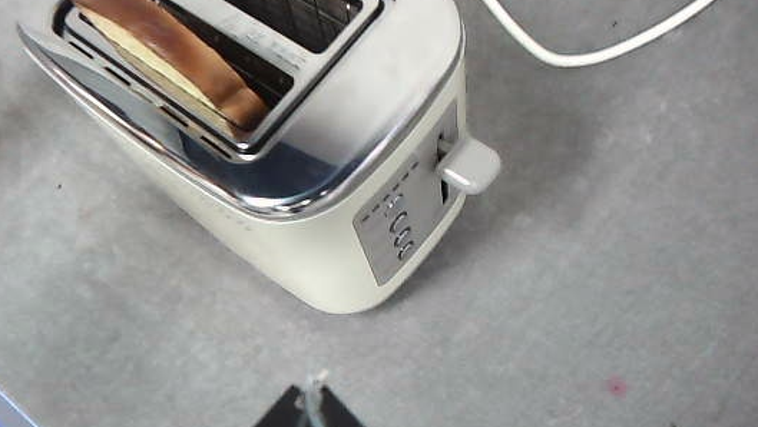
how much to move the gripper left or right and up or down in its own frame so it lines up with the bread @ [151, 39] Left by 7.2cm, up by 6.6cm.
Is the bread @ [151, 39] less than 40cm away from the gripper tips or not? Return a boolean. True
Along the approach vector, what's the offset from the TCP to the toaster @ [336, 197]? Approx. 17.1cm.
